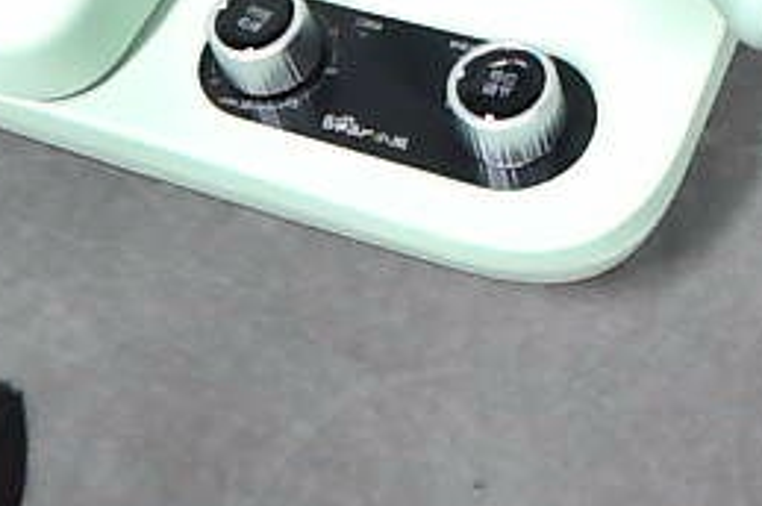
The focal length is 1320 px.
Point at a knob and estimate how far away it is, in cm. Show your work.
Position in the image: (266, 33)
Opposite edges: (218, 63), (312, 16)
Size in the image = sqrt((312 - 218)^2 + (63 - 16)^2) = 105 px
True size ≈ 3.3 cm
Depth = focal length * true size / size in the image = 1320 * 3.3 / 105 = 41.5 cm
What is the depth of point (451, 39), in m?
0.42
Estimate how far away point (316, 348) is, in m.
0.43
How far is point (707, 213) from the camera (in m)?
0.43
